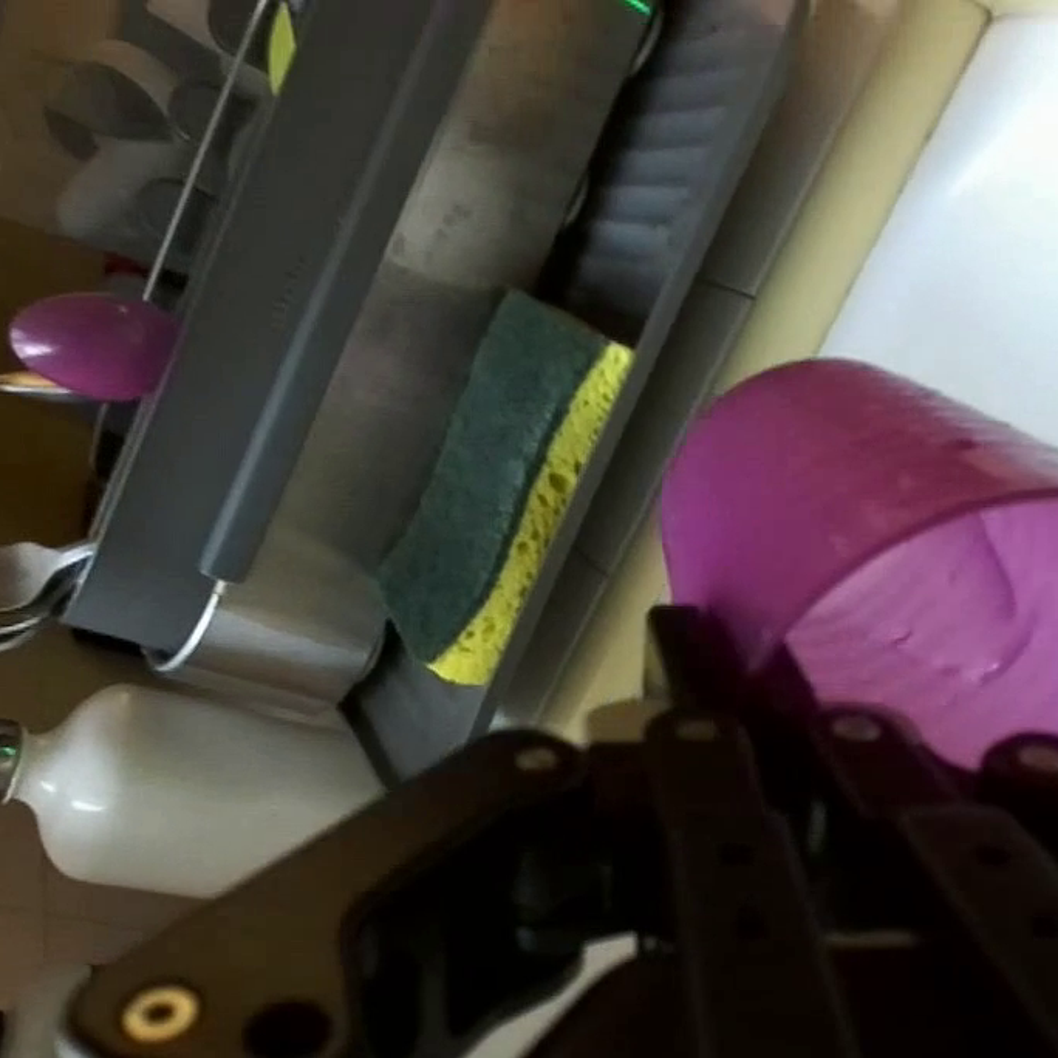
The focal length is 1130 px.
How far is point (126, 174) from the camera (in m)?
0.776
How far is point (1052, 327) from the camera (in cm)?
38.4
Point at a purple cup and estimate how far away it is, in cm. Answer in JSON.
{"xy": [860, 450], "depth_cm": 15.6}
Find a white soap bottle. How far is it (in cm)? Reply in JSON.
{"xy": [195, 789], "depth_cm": 44.2}
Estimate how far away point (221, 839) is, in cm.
45.0
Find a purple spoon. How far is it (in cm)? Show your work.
Pixel: (95, 344)
Opposite edges: (10, 323), (166, 362)
Apparent span = √((166 - 10)² + (362 - 323)²) = 161 px
True span ≈ 4.7 cm
Distance = focal length · true span / apparent span = 1130 · 4.7 / 161 = 33.0 cm
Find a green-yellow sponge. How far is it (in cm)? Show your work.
Pixel: (505, 480)
Opposite edges: (419, 659), (572, 318)
Apparent span = √((572 - 419)² + (659 - 318)²) = 374 px
True span ≈ 11.6 cm
Distance = focal length · true span / apparent span = 1130 · 11.6 / 374 = 35.0 cm
